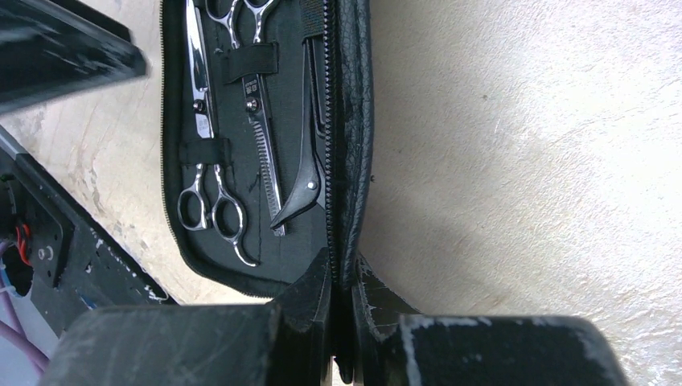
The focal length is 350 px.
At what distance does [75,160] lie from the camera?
30.8 centimetres

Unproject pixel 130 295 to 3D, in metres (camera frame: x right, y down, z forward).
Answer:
(-0.174, 0.078, 0.277)

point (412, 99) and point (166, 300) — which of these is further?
point (166, 300)

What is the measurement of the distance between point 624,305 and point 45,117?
453 mm

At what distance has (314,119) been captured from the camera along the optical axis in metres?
0.171

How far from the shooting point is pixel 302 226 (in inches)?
7.24

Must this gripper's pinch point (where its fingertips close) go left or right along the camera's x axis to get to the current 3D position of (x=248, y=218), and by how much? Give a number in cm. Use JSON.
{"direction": "left", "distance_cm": 5.5}

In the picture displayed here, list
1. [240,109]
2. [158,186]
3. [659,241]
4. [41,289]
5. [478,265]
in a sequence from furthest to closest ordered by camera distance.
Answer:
[41,289] → [158,186] → [240,109] → [478,265] → [659,241]

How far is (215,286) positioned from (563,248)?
19.9 centimetres

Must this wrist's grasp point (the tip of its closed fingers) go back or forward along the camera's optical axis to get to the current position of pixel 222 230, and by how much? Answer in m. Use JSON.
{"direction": "forward", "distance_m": 0.063}

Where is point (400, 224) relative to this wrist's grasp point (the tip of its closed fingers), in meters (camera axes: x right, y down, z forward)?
(0.027, -0.014, 0.015)

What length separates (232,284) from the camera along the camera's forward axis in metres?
0.210

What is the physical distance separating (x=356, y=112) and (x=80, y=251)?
32.9cm

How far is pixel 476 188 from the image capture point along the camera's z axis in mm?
146

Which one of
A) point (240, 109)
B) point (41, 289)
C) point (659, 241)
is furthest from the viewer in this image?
point (41, 289)

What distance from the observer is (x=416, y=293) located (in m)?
0.162

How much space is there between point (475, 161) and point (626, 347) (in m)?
0.087

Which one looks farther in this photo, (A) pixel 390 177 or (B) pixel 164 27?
(B) pixel 164 27

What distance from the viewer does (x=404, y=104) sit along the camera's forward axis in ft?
0.517

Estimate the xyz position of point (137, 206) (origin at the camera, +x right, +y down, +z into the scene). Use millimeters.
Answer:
(-161, 6, 266)

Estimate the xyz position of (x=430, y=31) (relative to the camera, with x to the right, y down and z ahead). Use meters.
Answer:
(0.036, -0.071, 0.149)

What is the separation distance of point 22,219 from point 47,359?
0.146 metres

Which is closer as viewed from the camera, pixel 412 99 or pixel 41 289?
pixel 412 99

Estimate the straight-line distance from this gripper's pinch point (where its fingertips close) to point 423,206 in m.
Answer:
0.043

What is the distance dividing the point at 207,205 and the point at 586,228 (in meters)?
0.195

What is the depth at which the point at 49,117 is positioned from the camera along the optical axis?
1.065 feet

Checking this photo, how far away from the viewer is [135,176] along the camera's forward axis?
26.4 centimetres
